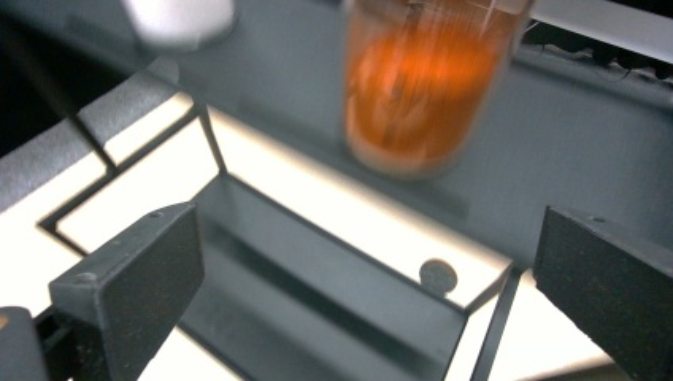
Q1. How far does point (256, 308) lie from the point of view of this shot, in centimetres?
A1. roughly 45.4cm

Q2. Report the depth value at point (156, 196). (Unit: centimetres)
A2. roughly 54.7cm

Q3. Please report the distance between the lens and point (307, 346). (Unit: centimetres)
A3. roughly 43.0cm

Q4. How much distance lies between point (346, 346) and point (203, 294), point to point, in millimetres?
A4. roughly 202mm

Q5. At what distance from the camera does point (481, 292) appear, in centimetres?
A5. roughly 48.0cm

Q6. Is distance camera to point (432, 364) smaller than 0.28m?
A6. no

